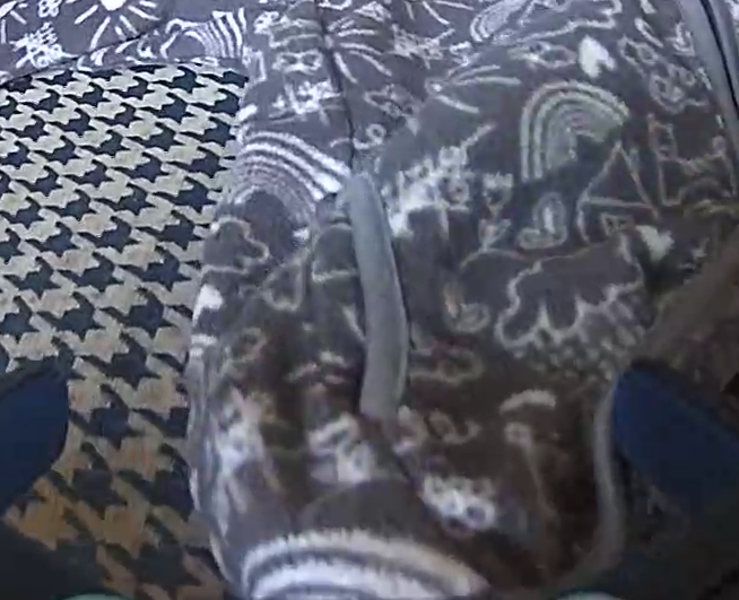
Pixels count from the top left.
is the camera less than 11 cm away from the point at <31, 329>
nope
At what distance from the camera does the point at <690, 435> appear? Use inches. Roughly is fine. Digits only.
4
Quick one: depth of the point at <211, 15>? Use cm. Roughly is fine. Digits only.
38
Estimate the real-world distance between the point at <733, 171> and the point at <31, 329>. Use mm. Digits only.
230
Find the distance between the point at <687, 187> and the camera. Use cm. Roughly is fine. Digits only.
22
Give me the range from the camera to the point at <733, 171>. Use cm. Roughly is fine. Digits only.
23
